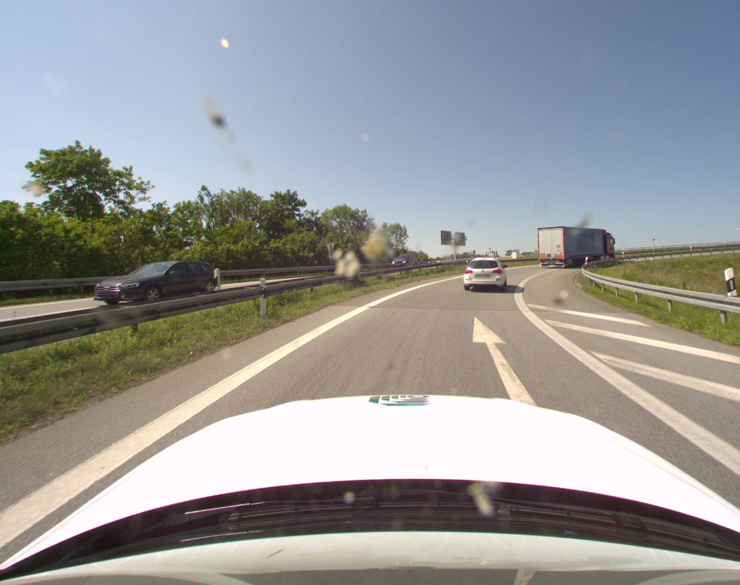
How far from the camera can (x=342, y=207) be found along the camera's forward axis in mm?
52280

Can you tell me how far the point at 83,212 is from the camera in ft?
78.2

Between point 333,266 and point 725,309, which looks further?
point 333,266

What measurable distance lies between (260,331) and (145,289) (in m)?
7.37

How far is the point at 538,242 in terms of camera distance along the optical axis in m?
34.7

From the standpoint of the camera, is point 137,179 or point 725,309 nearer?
point 725,309

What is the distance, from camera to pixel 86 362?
219 inches

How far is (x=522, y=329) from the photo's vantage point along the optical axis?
7.74 metres

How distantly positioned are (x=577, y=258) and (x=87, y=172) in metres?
40.6

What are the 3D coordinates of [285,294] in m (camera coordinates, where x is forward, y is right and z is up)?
(11.77, -2.60, -0.02)

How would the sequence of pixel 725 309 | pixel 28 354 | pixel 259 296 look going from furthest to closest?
pixel 259 296, pixel 725 309, pixel 28 354

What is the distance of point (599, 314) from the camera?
31.1 ft

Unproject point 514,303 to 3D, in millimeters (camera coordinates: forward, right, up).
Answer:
(11843, 4748, -342)

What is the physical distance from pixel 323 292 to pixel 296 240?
25.4 m

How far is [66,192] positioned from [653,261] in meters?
54.2

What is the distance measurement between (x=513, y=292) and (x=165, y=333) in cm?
1294

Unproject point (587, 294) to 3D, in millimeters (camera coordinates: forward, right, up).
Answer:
(14499, 8903, -71)

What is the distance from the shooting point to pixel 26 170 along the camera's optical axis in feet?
80.0

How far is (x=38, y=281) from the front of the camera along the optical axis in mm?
14321

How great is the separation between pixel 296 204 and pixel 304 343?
4068 centimetres

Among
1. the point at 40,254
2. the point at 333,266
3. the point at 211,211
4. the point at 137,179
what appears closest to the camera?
the point at 40,254

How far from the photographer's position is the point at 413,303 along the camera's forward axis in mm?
11935
